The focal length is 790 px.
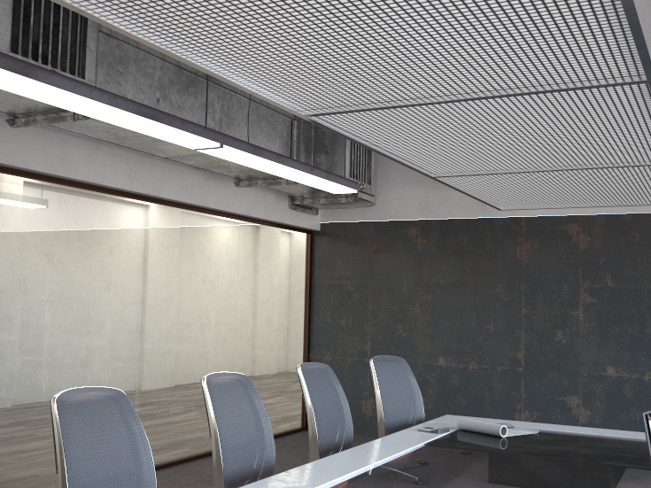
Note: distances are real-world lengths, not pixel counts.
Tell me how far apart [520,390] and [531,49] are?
657 cm

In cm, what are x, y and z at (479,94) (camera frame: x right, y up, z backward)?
(57, 55, -292)

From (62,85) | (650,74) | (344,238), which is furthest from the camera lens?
(344,238)

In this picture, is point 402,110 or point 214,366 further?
point 214,366

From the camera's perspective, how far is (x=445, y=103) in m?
3.01

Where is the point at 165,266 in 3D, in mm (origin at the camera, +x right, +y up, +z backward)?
(-1474, -204, -7196)

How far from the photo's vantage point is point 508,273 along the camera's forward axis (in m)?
8.62

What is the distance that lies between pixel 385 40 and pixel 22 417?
4.51m

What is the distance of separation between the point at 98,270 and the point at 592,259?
4992 mm

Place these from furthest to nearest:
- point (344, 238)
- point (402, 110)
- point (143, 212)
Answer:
point (344, 238), point (143, 212), point (402, 110)

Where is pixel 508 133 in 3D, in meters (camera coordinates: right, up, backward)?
(0.83, 0.50, -3.58)

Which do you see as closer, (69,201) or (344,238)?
(69,201)

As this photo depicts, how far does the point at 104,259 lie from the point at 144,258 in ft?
1.69

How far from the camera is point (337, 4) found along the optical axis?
211cm

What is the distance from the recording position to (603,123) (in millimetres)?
3359

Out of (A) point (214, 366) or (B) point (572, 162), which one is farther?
(A) point (214, 366)

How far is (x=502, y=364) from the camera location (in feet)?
28.1

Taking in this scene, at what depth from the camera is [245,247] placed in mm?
8425

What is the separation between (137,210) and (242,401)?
3399 mm

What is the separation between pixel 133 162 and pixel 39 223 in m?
1.07

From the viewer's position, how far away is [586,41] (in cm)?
235

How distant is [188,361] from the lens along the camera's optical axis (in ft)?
24.6

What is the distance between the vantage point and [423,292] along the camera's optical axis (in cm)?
904
